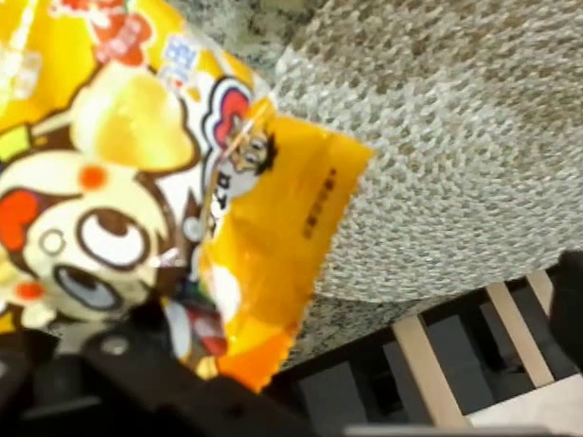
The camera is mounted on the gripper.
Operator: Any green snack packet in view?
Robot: no
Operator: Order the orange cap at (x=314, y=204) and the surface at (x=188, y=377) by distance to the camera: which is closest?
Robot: not in the image
Operator: For this image, determine the depth of the surface at (x=33, y=127).
Robot: 12.4 centimeters
Operator: The surface at (x=3, y=236) from the surface at (x=17, y=96), distance?
Robot: 2.6 centimeters
